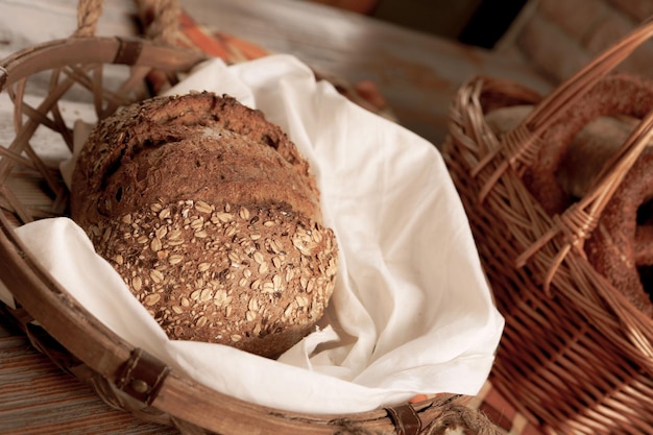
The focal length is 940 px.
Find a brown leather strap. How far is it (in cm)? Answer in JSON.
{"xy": [142, 376], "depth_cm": 55.7}
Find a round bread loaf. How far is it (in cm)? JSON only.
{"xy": [209, 220], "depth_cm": 67.2}
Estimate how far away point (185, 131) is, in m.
0.721
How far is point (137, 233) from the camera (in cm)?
66.4
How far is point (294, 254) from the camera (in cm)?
69.7
